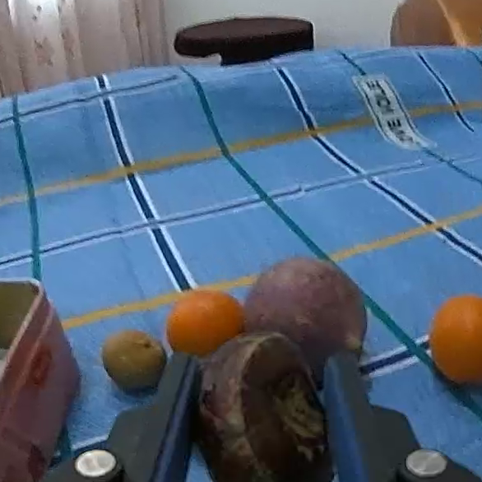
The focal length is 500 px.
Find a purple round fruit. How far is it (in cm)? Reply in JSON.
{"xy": [306, 301], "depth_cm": 18.1}
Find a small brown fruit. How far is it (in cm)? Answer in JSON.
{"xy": [132, 356], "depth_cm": 19.5}
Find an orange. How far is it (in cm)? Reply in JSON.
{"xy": [470, 331], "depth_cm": 18.6}
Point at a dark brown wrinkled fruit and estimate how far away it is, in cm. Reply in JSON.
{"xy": [260, 424], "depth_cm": 10.0}
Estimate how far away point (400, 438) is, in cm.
8.6
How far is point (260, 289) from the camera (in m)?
0.190
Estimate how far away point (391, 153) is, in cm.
39.1
